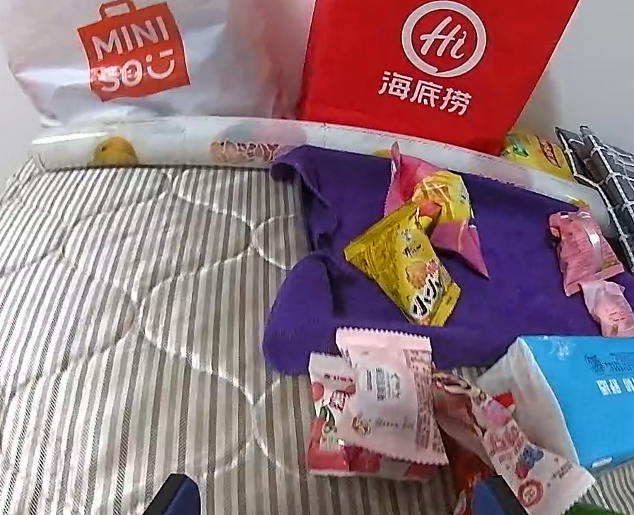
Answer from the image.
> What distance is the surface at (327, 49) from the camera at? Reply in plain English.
The distance between the lens and the surface at (327, 49) is 389 millimetres.
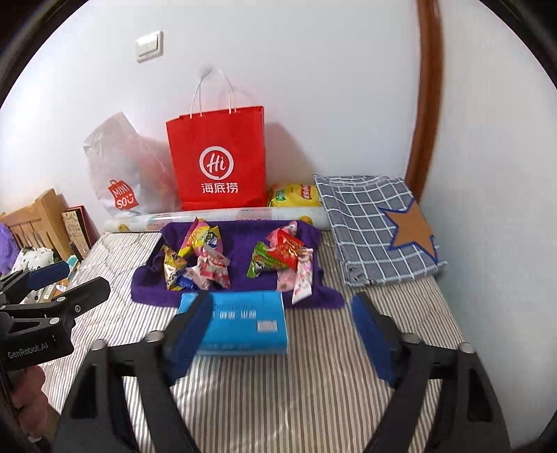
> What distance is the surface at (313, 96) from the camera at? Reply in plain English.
The distance between the lens and the surface at (313, 96) is 474 millimetres.
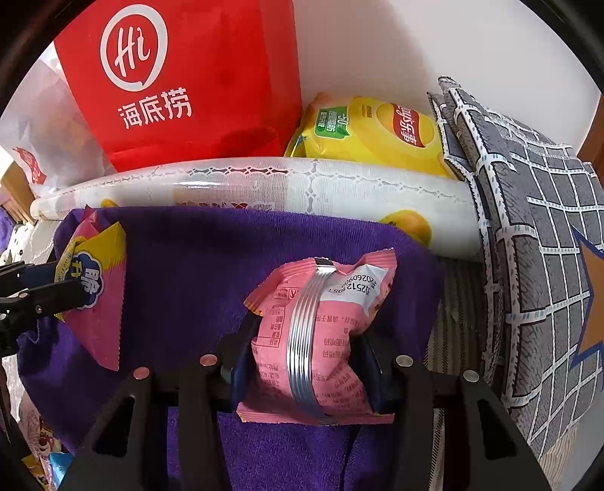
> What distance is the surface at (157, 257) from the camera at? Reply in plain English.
The distance between the lens and the surface at (157, 257) is 156 millimetres.
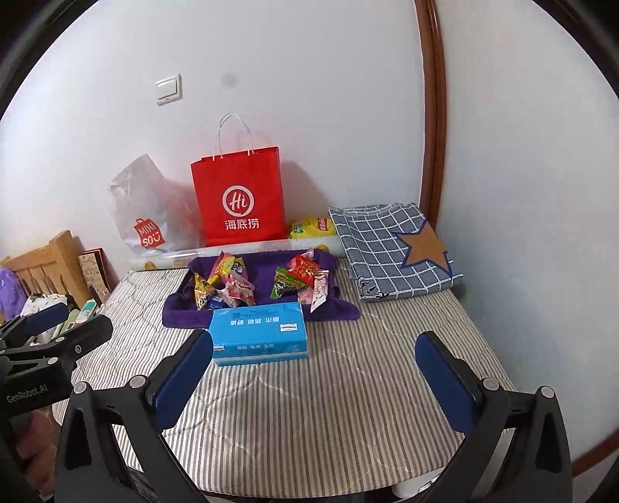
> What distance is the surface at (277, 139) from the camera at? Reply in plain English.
The distance between the lens and the surface at (277, 139) is 608 millimetres.
